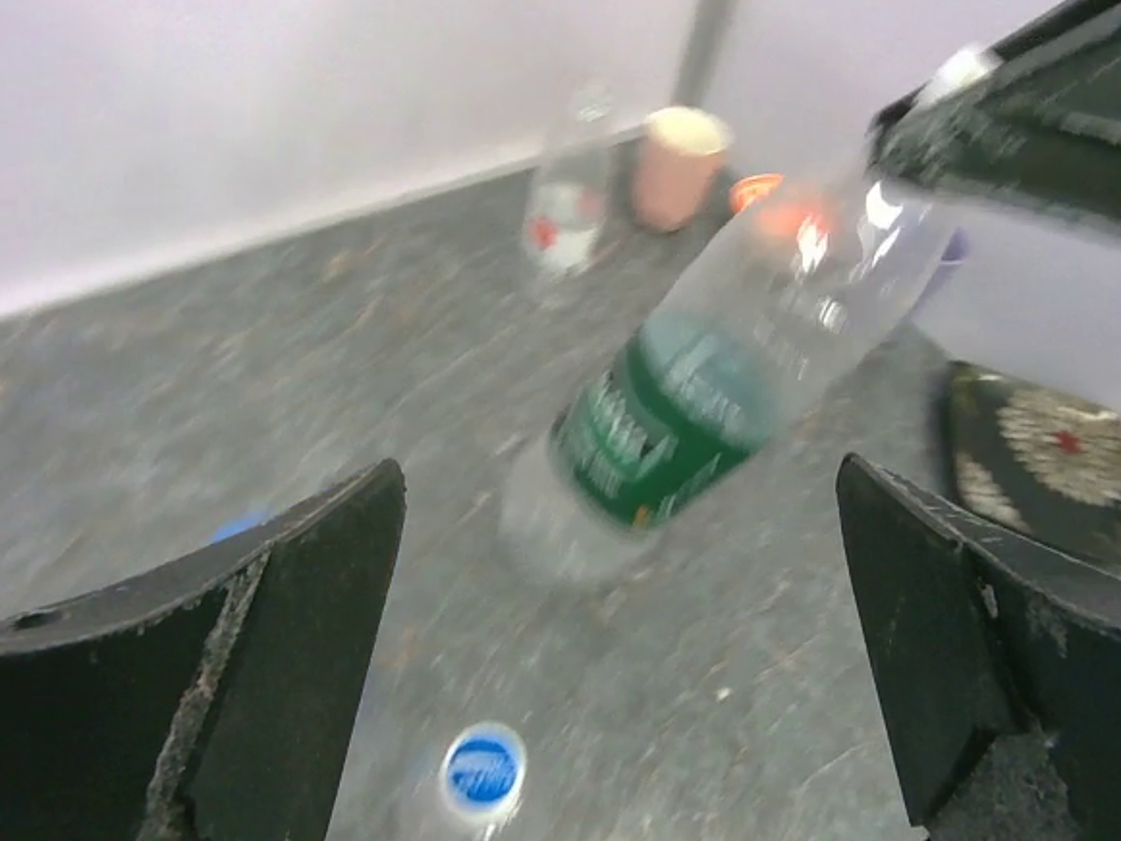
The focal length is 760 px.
Input: Find the real distance, not the image one, between the bottle at (568, 201) and the dark green label at (676, 413).
A: 77.9 centimetres B: 41.7 centimetres
Output: B: 41.7 centimetres
Input: What's the actual width across the dark green label?
A: 5.2 centimetres B: 10.4 centimetres
Output: A: 5.2 centimetres
